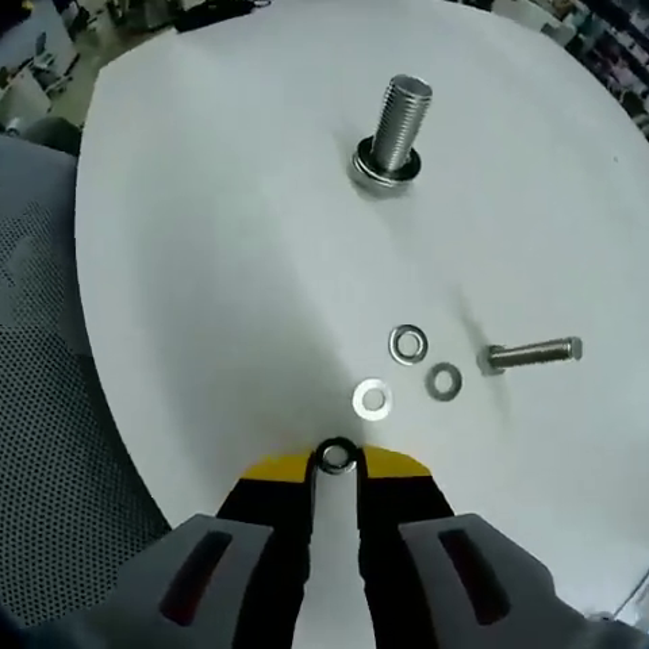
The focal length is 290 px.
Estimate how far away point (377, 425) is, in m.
0.126
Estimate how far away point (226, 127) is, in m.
0.152
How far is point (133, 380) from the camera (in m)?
0.125
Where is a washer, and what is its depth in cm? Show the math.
Pixel: (367, 386)
Endpoints: (357, 414), (386, 386)
Apparent size = √((386 - 357)² + (414 - 386)²) = 40 px
Actual size ≈ 1.9 cm
Distance from the camera = focal length · actual size / apparent size = 290 · 1.9 / 40 = 13.8 cm
